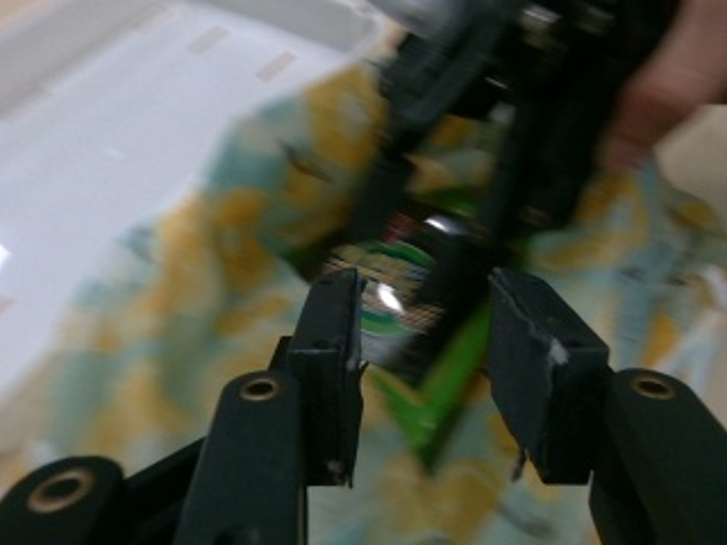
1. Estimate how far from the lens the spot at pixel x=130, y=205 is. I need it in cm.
29.8 cm
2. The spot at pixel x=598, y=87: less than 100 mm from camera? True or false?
false
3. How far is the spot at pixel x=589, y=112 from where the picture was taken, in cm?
15.0 cm
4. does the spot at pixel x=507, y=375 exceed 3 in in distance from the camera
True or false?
true
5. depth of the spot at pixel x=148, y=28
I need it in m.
0.407 m
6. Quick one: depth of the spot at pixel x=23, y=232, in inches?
11.4 in
